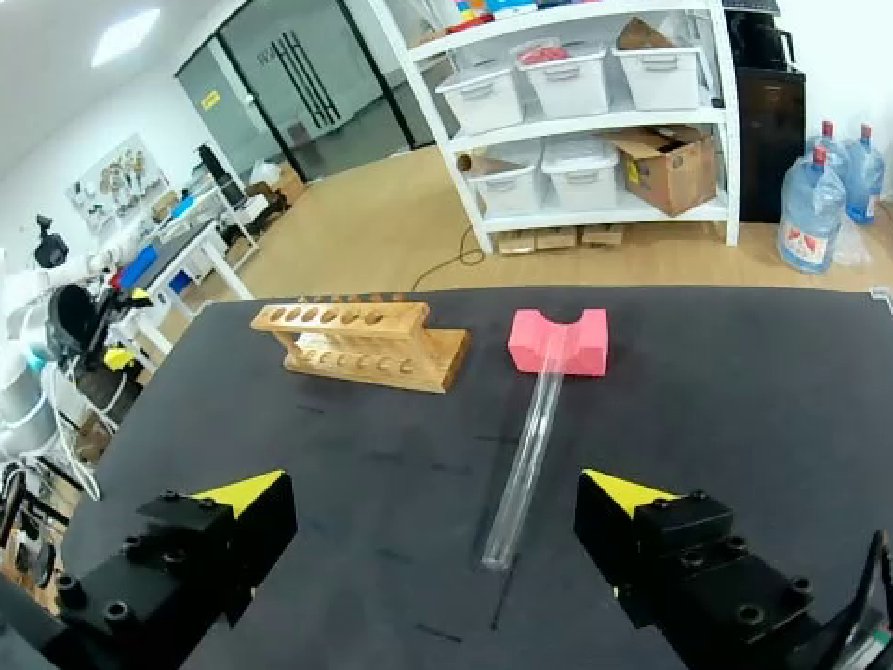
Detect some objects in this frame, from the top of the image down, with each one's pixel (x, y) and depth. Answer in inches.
white plastic storage bin: [659, 79], 36.5 in
white plastic storage bin: [573, 86], 42.6 in
white plastic storage bin: [482, 99], 49.0 in
white metal shelf: [622, 114], 43.0 in
cardboard box: [672, 168], 44.9 in
white plastic storage bin: [581, 172], 52.9 in
white plastic storage bin: [518, 190], 60.4 in
white metal shelf: [631, 209], 54.6 in
cardboard box: [590, 235], 61.7 in
cardboard box: [553, 237], 64.8 in
wooden test tube rack: [382, 343], 16.0 in
pink foam block: [583, 345], 11.8 in

